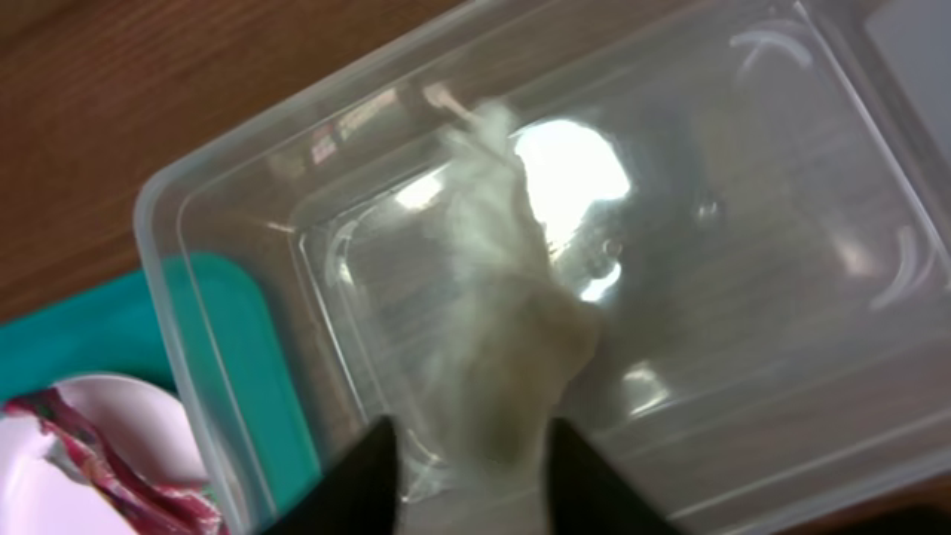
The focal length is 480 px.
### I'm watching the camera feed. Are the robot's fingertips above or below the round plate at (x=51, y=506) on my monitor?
above

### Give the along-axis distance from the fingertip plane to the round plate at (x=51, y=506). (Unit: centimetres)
12.6

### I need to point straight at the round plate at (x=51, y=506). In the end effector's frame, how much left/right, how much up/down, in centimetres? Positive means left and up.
+25.1, -17.7

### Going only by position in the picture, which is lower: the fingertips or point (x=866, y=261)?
the fingertips

